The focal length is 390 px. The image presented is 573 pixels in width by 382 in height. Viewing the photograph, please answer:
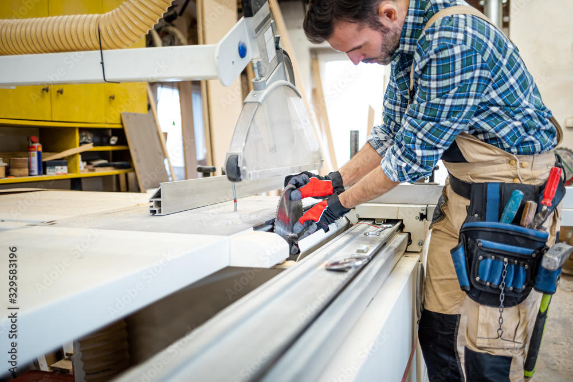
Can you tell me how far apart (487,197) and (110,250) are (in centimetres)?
104

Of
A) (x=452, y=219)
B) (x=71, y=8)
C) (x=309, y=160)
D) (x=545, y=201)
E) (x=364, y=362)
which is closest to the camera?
(x=364, y=362)

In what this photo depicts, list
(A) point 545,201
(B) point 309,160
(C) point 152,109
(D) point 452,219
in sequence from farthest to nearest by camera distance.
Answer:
1. (C) point 152,109
2. (B) point 309,160
3. (D) point 452,219
4. (A) point 545,201

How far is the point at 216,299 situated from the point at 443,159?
948 millimetres

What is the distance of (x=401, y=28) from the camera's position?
1173mm

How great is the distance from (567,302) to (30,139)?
4.67 metres

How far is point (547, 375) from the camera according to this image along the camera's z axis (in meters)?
2.30

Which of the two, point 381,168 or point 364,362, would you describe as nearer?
point 364,362

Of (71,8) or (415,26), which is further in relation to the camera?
(71,8)

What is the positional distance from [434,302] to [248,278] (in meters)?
0.65

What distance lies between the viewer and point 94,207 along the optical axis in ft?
5.83

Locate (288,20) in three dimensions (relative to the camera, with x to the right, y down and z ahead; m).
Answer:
(0.03, -2.38, 5.38)

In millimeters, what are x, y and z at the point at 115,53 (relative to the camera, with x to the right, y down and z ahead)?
(-512, -412, 1154)

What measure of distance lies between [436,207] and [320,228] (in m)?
0.44

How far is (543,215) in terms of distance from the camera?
1077 millimetres

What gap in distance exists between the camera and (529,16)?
3.91 meters

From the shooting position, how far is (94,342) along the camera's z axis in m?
1.30

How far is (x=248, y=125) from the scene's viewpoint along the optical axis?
1181 mm

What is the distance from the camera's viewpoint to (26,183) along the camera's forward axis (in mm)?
3357

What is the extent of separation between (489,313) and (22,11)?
362 cm

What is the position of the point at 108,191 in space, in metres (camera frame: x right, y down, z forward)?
(-2.01, 0.00, 4.36)

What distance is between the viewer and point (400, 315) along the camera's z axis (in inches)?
41.0

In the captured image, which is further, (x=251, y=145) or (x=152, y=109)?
(x=152, y=109)
